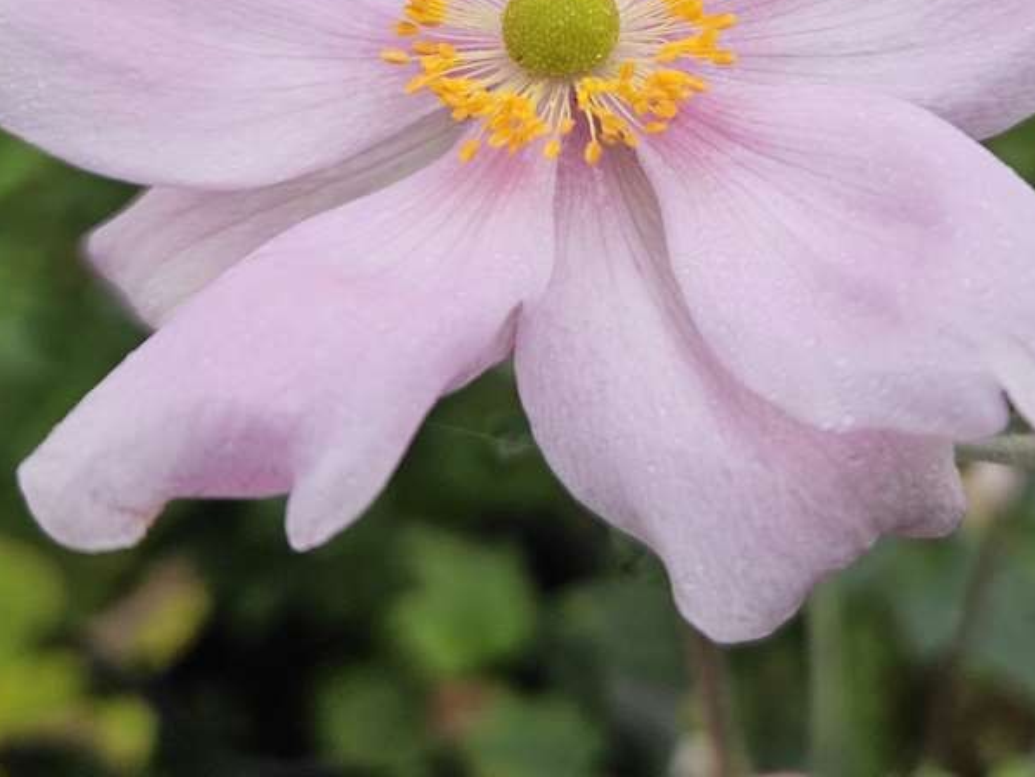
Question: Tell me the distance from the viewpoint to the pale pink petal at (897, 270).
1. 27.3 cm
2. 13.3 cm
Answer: 2

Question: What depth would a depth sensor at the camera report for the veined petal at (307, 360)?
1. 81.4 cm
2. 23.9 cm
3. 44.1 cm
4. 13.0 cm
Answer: 4

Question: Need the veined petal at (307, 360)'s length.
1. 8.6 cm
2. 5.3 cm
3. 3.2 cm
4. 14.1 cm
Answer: 3

